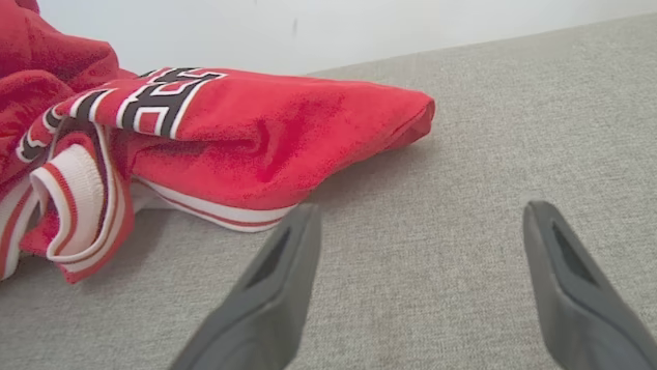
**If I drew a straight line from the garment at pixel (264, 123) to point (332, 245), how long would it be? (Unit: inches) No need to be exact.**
2

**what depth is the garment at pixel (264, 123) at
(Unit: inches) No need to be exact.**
9

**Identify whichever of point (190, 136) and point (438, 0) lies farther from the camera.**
point (438, 0)

